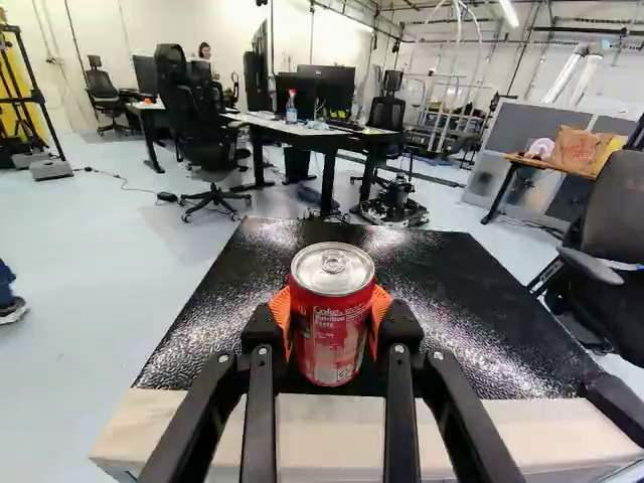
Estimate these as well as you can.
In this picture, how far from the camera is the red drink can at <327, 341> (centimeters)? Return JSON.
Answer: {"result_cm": 17.0}
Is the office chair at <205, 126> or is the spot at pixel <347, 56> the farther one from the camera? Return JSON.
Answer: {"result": "spot at pixel <347, 56>"}
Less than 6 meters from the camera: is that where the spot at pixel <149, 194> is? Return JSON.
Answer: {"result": true}
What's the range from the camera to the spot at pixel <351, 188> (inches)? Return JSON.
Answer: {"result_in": 126.6}
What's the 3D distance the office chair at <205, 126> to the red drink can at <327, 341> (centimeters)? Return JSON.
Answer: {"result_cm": 195.4}
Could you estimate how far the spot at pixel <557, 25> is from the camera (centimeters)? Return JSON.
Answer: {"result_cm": 472.9}
